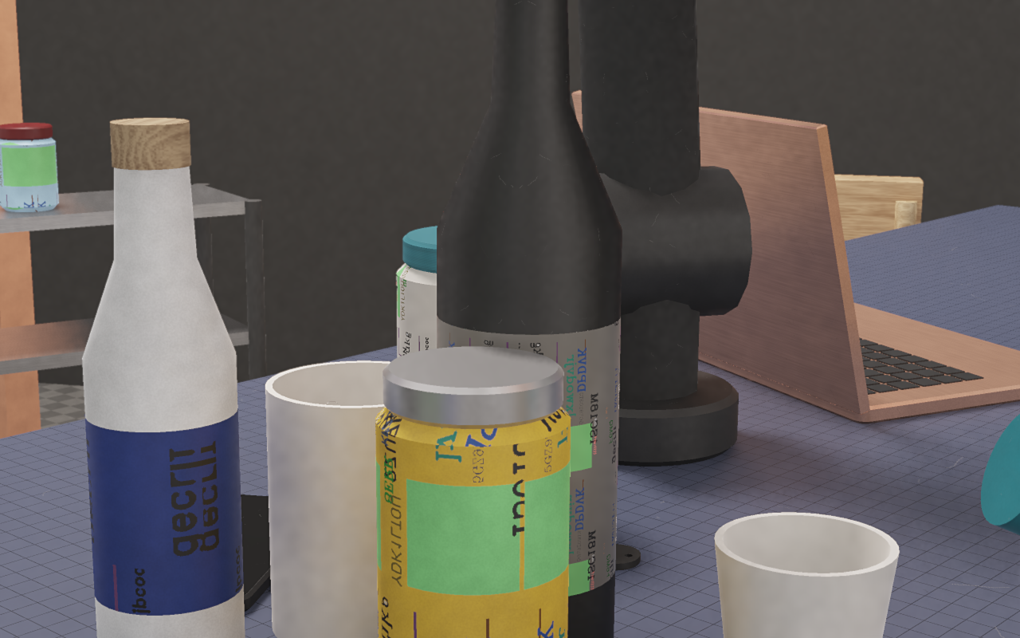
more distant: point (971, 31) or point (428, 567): Point (971, 31).
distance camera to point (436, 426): 0.560m.
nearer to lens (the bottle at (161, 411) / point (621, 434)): The bottle at (161, 411).
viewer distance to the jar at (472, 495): 0.558m.
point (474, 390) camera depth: 0.554m.
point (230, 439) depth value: 0.631m.
